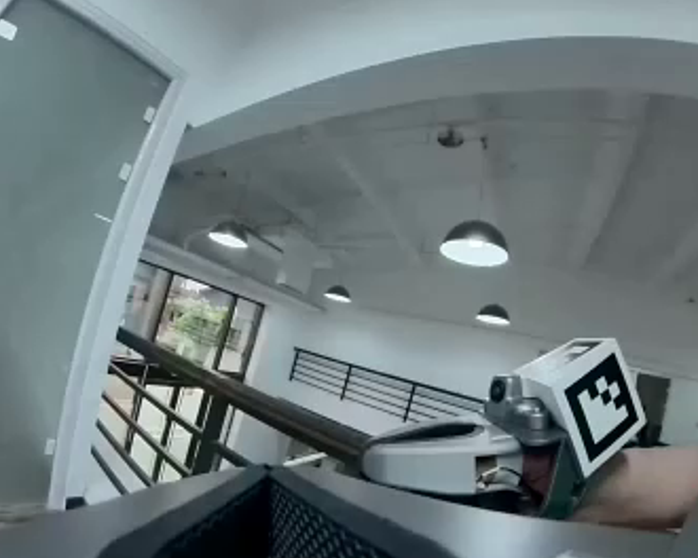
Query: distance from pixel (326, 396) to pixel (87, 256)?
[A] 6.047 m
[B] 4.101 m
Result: A
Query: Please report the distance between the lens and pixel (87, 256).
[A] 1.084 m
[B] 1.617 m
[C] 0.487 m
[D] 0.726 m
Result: A
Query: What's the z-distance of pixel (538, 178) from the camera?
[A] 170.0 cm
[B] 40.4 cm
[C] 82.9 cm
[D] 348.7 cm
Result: D
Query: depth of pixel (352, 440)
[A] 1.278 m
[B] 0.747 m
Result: B
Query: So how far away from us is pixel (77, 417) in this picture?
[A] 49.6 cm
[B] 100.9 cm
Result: B
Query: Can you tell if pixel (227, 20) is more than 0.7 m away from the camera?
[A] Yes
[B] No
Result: A
